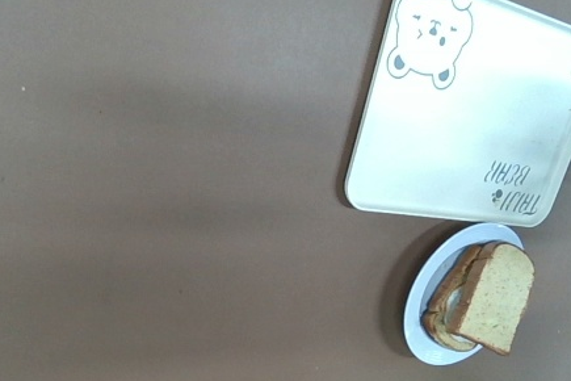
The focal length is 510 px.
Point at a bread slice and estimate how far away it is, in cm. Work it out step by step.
Pixel: (486, 317)
Opposite edges: (474, 341), (512, 245)
Span in the image = sqrt((512 - 474)**2 + (341 - 245)**2) = 103 px
Physical span ~ 13.7 cm
Depth = focal length * physical span / span in the image = 510 * 13.7 / 103 = 67.8 cm
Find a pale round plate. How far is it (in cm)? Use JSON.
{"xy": [439, 264], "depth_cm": 67.5}
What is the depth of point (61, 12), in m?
0.424
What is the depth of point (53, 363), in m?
0.533
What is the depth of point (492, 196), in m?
0.706
